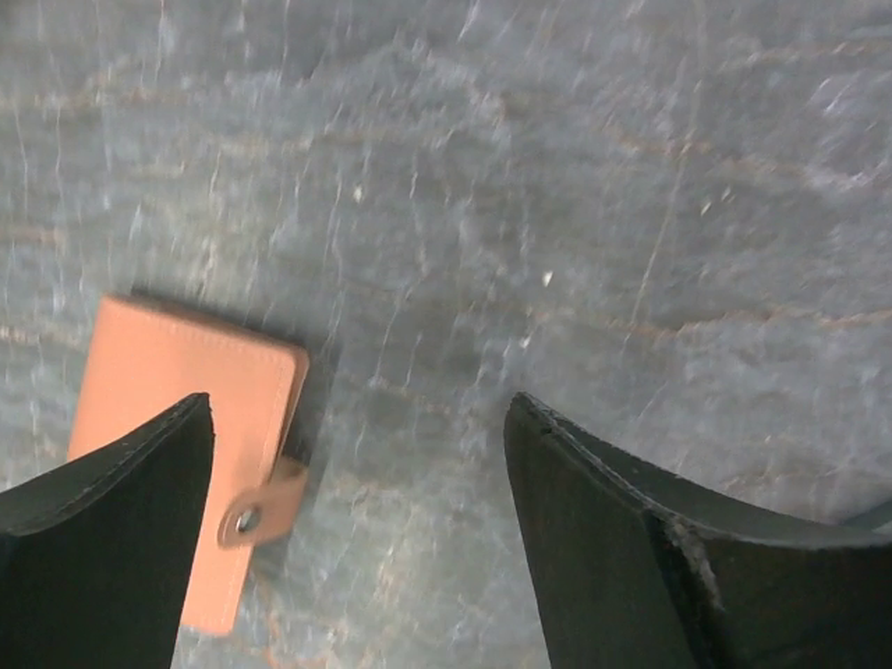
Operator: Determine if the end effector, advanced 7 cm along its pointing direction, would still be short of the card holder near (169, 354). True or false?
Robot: false
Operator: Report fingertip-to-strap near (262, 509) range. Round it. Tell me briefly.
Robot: Distance from the fingertips to the strap near (262, 509): 7 cm.
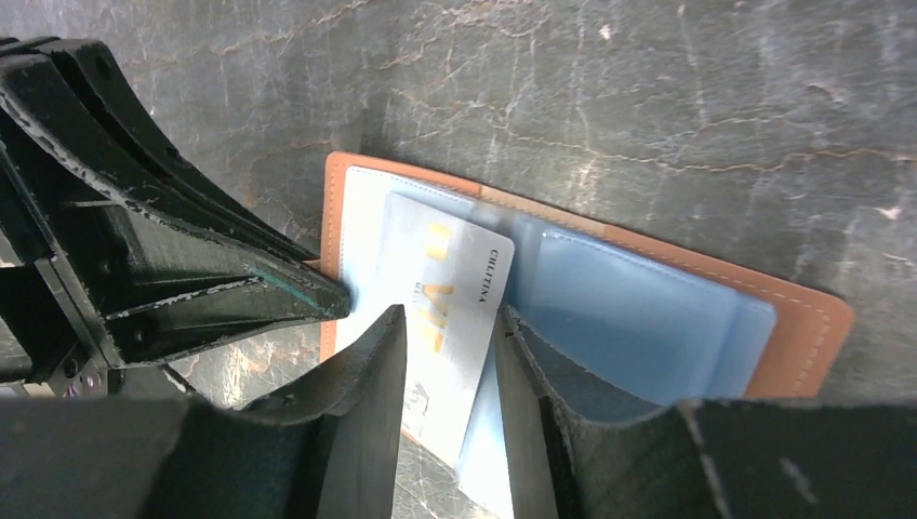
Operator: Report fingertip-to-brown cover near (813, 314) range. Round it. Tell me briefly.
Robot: Distance from the fingertips to the brown cover: 9 cm.
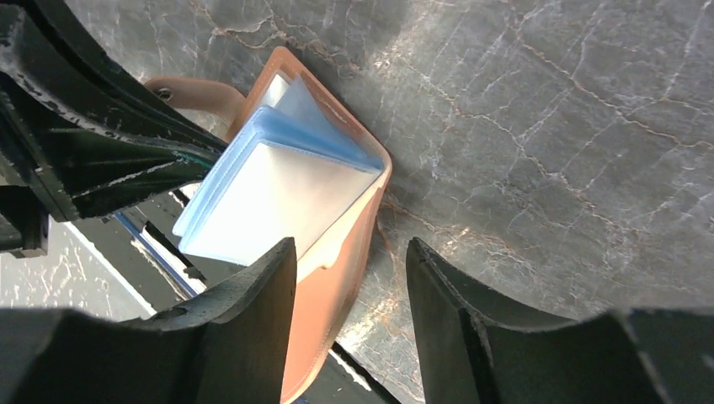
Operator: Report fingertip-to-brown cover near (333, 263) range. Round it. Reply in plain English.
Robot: Distance from the fingertips to the brown cover near (333, 263): 4 cm.
